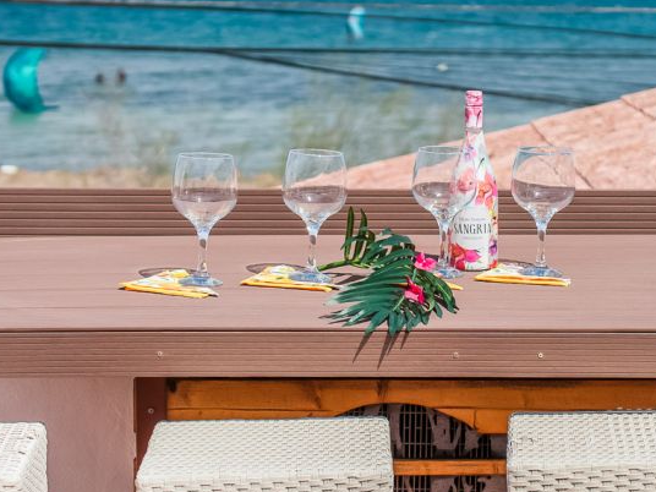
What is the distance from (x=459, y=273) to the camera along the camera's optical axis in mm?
2280

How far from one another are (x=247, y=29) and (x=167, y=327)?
134 feet

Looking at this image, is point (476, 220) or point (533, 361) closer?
point (533, 361)

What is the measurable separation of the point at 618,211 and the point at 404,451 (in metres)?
0.62

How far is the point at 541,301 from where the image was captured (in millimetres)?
2079

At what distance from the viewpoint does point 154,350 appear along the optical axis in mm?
1947

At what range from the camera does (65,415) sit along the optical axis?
258 centimetres

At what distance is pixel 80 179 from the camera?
2667cm

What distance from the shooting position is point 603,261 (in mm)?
2363

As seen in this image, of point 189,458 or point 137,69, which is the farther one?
point 137,69

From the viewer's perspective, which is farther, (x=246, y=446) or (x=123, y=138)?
(x=123, y=138)

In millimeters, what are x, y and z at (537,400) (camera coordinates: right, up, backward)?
(295, -217, -2253)

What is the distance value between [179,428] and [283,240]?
541mm

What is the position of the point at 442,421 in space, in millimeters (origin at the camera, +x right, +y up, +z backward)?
(164, -251, -2306)

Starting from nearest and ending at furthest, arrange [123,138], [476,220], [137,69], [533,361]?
[533,361]
[476,220]
[123,138]
[137,69]

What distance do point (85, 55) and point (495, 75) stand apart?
32.7 feet

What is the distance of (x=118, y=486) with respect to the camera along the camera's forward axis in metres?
2.58

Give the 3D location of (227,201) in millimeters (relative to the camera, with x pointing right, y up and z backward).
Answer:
(-138, 61, -2212)

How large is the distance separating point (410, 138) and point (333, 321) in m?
24.1

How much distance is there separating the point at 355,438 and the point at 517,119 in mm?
32437

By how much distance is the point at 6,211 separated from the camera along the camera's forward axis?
2674mm

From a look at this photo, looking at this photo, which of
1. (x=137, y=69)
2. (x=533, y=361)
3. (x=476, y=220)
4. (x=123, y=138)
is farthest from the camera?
(x=137, y=69)

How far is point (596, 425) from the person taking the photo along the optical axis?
2088 mm
